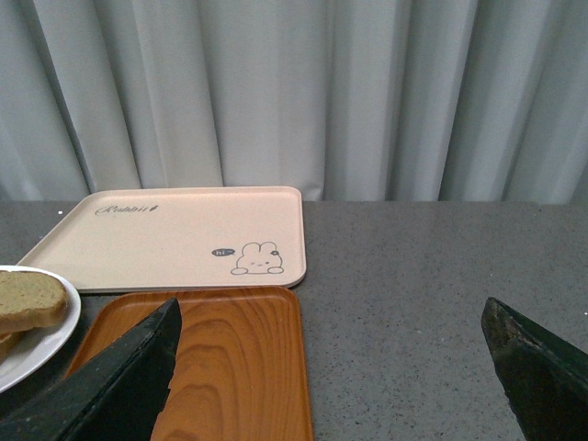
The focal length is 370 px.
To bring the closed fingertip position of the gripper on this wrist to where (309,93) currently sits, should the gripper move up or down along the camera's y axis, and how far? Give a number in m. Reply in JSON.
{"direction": "up", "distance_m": 0.224}

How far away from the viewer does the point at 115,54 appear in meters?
0.545

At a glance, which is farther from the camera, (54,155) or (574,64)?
(54,155)

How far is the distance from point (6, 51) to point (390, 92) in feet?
1.842

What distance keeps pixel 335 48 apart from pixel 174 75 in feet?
0.797

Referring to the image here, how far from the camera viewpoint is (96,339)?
1.241 feet

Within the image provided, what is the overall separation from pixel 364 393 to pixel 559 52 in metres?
0.571

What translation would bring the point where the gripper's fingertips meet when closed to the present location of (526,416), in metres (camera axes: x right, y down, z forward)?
(0.045, 0.021, -0.018)

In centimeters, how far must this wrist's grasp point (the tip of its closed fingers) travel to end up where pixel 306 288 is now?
35.2

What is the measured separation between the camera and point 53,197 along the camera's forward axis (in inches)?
25.90

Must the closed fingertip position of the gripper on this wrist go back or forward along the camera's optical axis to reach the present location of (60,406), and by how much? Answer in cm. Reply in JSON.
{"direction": "back", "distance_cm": 3.8}

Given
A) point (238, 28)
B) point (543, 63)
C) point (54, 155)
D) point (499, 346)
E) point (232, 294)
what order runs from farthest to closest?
1. point (54, 155)
2. point (543, 63)
3. point (238, 28)
4. point (232, 294)
5. point (499, 346)

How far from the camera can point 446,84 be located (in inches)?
21.93

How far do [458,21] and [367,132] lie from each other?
0.198 m

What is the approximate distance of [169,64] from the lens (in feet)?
1.726

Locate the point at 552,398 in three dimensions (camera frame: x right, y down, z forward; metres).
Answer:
(0.053, 0.036, 0.075)

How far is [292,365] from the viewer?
0.351 m

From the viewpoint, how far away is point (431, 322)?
399 mm

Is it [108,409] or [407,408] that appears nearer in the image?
[108,409]

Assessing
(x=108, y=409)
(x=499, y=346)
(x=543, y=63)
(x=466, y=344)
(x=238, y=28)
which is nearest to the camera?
(x=108, y=409)

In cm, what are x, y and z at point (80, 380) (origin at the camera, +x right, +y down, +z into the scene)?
(-4.0, 2.9, 6.8)

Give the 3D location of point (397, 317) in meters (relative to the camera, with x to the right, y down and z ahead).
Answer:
(0.114, 0.103, 0.407)

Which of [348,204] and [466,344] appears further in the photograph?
[348,204]

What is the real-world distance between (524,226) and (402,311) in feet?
0.969

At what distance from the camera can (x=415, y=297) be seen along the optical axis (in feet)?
1.425

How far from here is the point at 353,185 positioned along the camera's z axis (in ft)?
2.150

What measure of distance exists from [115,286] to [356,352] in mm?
297
